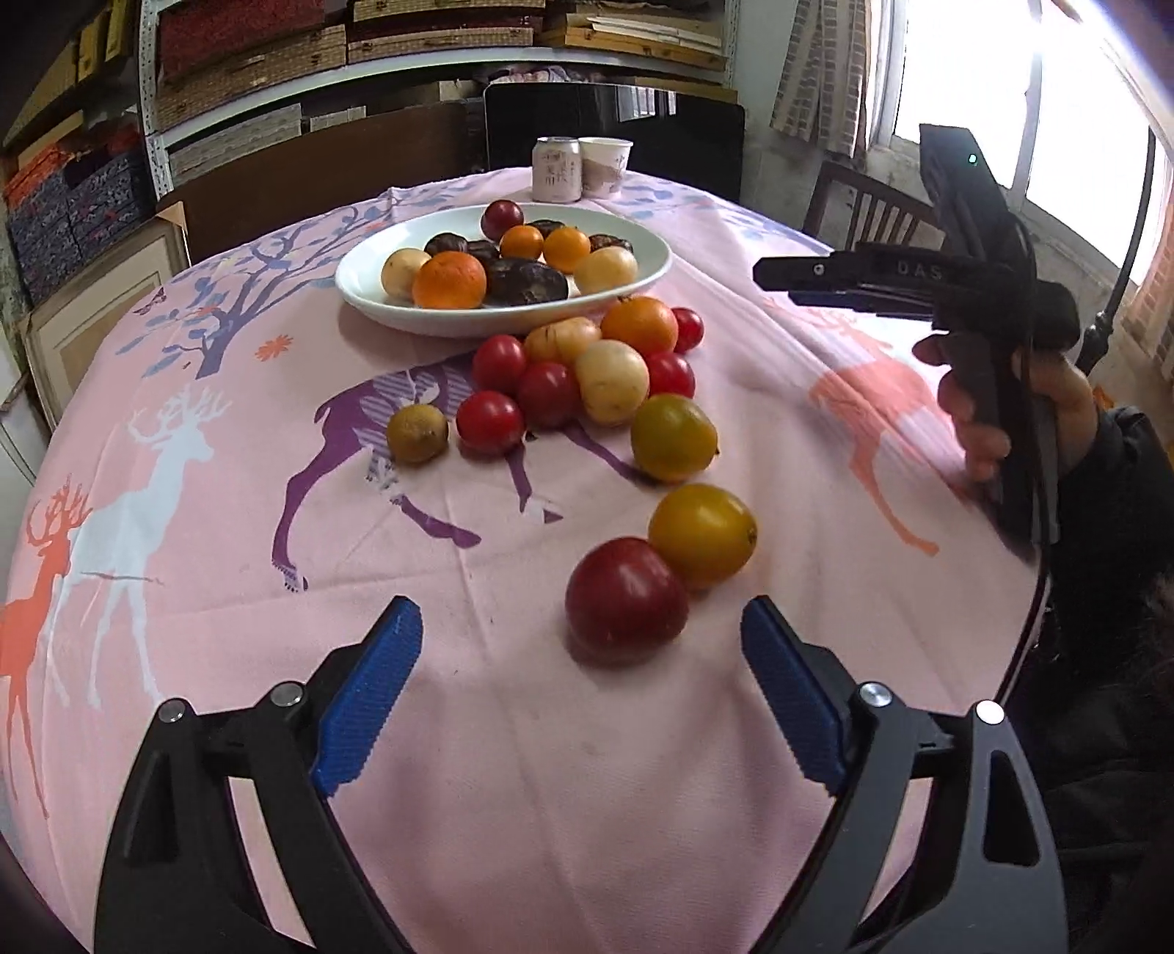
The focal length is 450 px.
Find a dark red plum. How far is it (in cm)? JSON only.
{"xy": [626, 599], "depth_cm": 12.6}
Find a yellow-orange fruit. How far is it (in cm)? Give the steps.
Position in the image: (703, 533)
Endpoints: (669, 491), (738, 572)
Apparent span = sqrt((738 - 669)^2 + (572 - 491)^2) = 106 px
Physical span: about 3.7 cm
Distance = focal length * physical span / apparent span = 450 * 3.7 / 106 = 15.7 cm
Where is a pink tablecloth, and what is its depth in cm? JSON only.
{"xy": [514, 771], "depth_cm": 11.6}
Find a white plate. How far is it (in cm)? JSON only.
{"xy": [507, 312], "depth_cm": 22.4}
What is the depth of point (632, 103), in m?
2.041
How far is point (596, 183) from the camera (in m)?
0.506
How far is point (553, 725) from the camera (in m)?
0.128
